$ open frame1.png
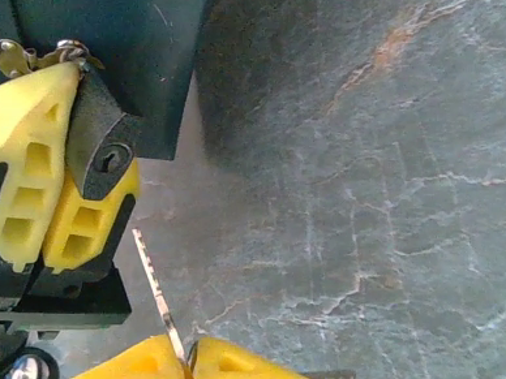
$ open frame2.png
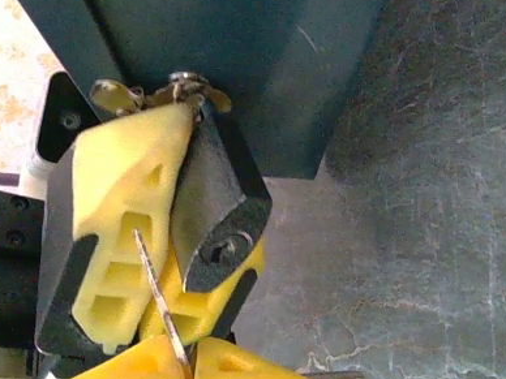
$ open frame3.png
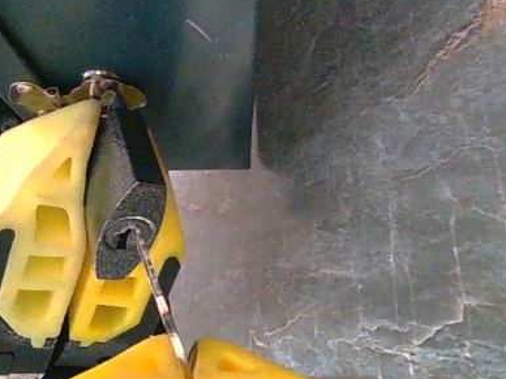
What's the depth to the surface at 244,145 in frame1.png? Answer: 22.6 cm
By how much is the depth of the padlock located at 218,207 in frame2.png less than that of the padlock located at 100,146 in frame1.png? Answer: 3.2 cm
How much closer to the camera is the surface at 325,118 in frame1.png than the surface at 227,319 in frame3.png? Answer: 5.3 cm
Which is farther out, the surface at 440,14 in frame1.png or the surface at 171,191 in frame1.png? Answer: the surface at 171,191 in frame1.png
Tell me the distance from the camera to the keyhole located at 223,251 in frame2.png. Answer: 11.4 cm
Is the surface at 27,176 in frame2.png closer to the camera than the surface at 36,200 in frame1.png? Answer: no
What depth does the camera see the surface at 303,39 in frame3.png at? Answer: 20.3 cm
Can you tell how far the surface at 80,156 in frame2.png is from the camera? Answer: 13.1 cm
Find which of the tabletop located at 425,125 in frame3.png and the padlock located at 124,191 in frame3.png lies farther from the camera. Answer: the tabletop
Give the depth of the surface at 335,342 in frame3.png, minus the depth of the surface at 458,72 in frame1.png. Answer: 2.4 cm
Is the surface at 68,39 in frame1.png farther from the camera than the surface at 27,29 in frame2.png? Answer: no
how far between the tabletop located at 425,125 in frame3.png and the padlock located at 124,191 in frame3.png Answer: 8.4 cm
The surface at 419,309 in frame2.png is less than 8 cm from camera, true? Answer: no
